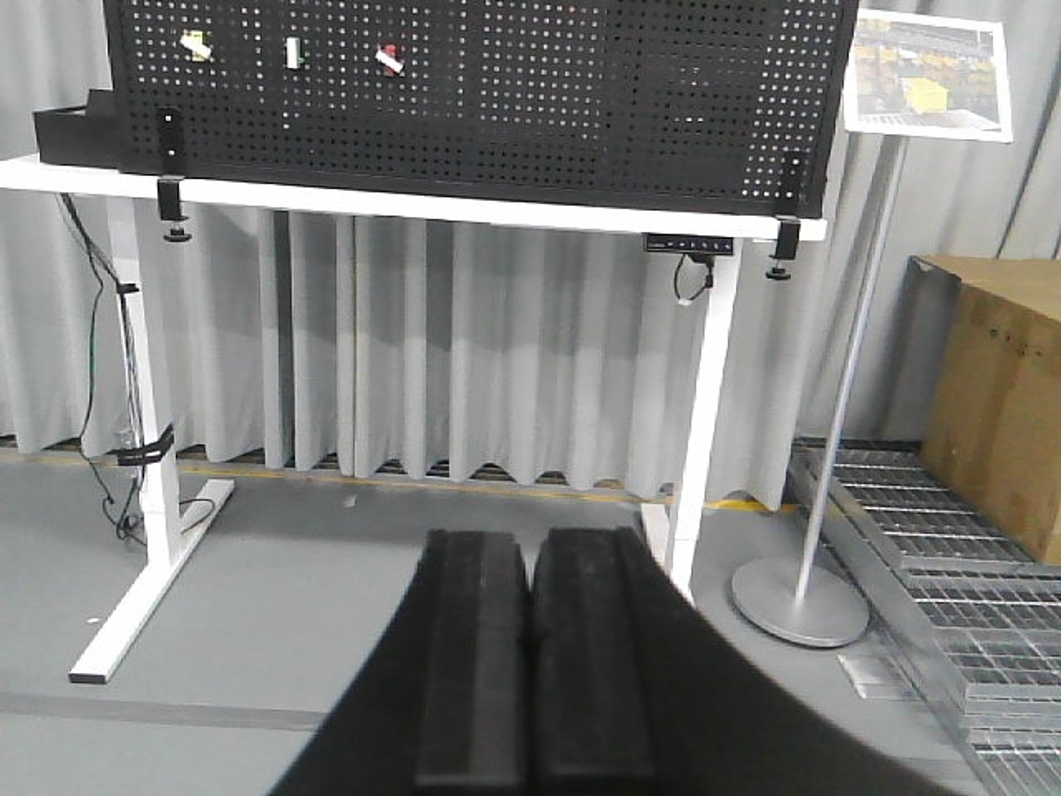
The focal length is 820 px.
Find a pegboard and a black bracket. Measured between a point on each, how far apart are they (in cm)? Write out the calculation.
Pegboard: pixel (617, 103), depth ≈ 112.4 cm
Black bracket: pixel (150, 455), depth ≈ 155.8 cm
Offset across the image ≈ 98.8 cm
Depth offset = 155.8 - 112.4 = 43.4 cm
Straight-line distance = √(offset across the image² + depth offset²) = √(98.8² + 43.4²) = 107.9 cm
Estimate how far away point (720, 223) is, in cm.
116.6
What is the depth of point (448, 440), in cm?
209.2
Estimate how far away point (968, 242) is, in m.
2.039
